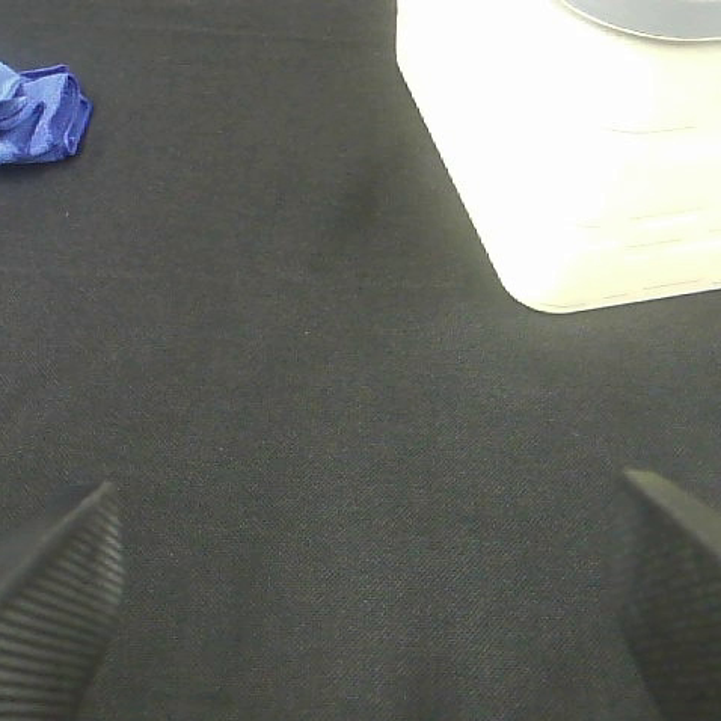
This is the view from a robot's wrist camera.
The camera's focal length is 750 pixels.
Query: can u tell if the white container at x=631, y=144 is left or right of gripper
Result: Right
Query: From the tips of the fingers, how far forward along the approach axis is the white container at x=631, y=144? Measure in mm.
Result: 237 mm
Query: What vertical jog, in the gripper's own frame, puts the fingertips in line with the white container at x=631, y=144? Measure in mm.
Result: Up by 32 mm
